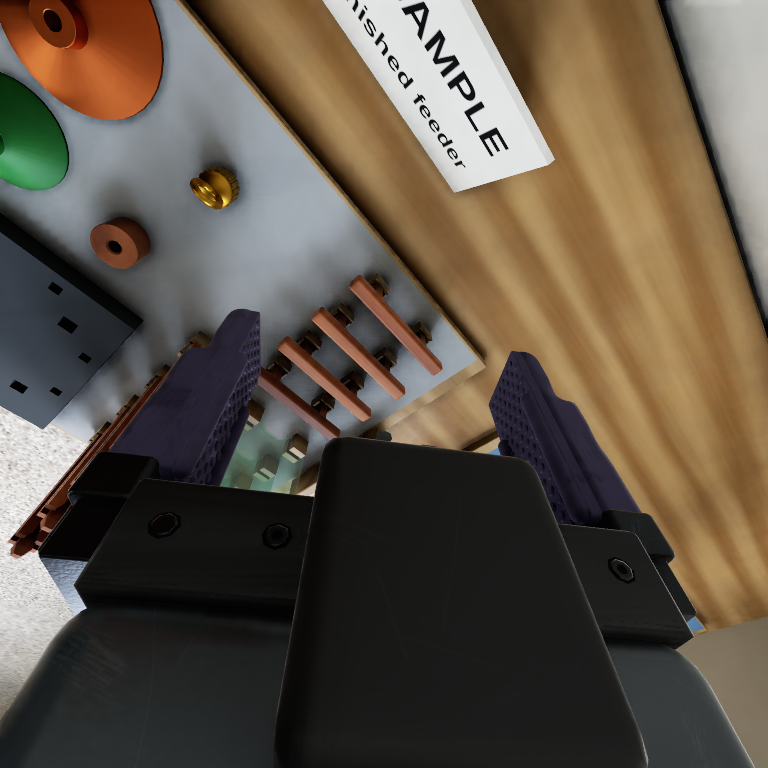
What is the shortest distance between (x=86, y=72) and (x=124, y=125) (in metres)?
0.03

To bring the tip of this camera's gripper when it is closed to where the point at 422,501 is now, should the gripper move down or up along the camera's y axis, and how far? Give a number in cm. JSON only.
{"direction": "down", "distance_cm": 2.3}

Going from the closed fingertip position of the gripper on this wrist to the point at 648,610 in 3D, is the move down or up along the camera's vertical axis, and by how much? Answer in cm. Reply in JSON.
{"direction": "down", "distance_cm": 4.6}

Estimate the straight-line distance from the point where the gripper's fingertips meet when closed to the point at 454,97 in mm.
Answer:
181

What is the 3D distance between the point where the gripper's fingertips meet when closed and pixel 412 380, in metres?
0.25

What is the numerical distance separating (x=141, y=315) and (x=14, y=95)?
164 mm

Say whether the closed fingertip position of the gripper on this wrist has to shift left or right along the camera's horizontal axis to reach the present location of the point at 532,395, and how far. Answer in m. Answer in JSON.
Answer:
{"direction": "right", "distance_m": 0.049}

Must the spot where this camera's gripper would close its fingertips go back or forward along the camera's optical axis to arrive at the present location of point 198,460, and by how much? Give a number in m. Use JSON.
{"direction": "back", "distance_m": 0.066}

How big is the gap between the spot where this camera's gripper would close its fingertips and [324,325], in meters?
0.18

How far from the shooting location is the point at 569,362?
1.336ft

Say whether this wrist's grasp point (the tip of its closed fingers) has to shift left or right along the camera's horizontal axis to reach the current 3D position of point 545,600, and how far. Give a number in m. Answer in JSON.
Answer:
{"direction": "right", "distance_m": 0.017}

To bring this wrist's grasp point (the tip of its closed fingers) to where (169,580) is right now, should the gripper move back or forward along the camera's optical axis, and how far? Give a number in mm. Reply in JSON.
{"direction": "back", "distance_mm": 101}

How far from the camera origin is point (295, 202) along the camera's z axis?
0.31m

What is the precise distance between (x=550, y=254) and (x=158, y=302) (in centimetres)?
34.6

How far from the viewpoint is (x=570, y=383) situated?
1.387 feet

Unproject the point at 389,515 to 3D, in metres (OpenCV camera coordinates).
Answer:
(0.001, 0.015, 0.047)

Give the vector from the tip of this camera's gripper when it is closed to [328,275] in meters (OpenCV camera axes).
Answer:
(-0.047, -0.084, 0.183)

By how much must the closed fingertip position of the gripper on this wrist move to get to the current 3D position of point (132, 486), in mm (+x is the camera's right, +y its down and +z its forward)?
(-49, 29, -80)

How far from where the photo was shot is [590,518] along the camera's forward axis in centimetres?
9.5

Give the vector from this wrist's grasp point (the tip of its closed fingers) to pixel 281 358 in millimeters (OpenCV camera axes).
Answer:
(-99, -16, 229)
